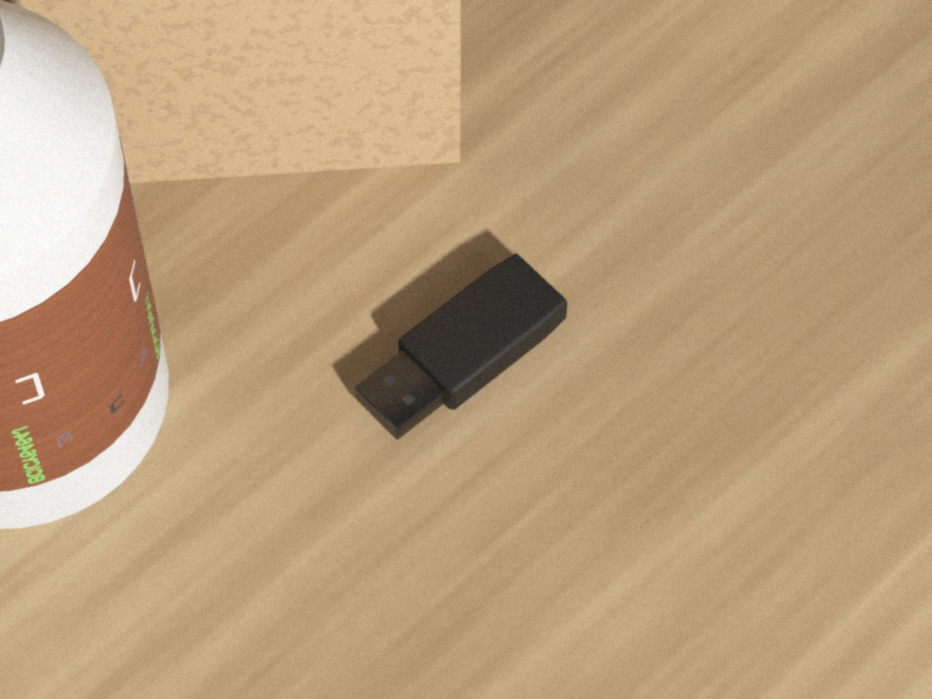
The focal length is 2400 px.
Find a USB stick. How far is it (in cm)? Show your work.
Location: (463, 345)
Opposite edges: (373, 416), (545, 280)
Apparent size = sqrt((545 - 373)**2 + (416 - 280)**2) = 219 px
True size ~ 4.2 cm
Distance from the camera = focal length * true size / apparent size = 2400 * 4.2 / 219 = 46.0 cm
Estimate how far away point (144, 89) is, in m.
0.44
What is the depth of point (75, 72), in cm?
37.3
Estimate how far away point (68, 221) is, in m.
0.37
